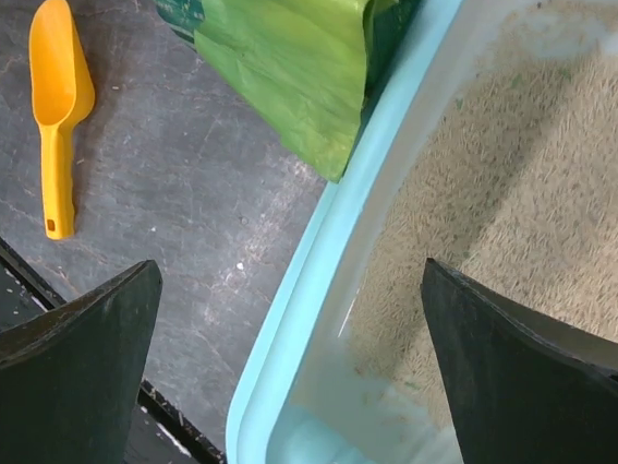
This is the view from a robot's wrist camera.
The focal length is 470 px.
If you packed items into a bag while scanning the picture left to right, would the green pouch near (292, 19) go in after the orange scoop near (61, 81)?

Yes

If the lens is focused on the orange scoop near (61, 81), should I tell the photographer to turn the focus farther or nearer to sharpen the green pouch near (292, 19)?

Nearer

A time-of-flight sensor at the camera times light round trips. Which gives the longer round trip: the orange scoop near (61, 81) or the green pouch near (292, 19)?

The orange scoop

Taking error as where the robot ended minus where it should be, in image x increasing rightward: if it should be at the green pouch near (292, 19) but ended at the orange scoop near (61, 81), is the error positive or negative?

Negative

